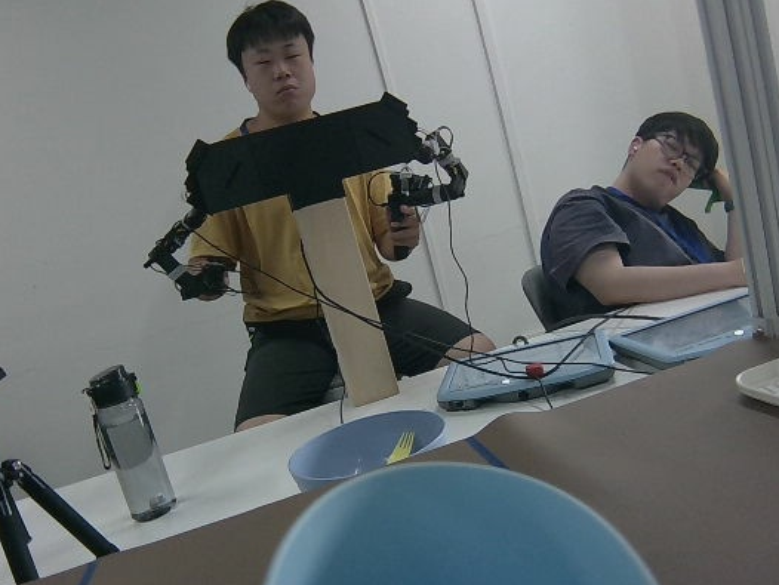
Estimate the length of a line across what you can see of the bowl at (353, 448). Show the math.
Actual size ≈ 19.4 cm
Edges: (291, 470), (442, 417)
Size in the image = √((442 − 291)² + (470 − 417)²) = 160 px
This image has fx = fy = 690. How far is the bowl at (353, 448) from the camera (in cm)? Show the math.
Depth = focal length × actual size / size in the image = 690 × 19.4 / 160 = 83.7 cm
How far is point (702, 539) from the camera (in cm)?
45.7
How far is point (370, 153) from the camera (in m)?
1.269
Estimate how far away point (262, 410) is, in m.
1.489
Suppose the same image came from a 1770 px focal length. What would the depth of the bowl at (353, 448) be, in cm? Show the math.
Depth = focal length × actual size / size in the image = 1770 × 19.4 / 160 = 214.6 cm
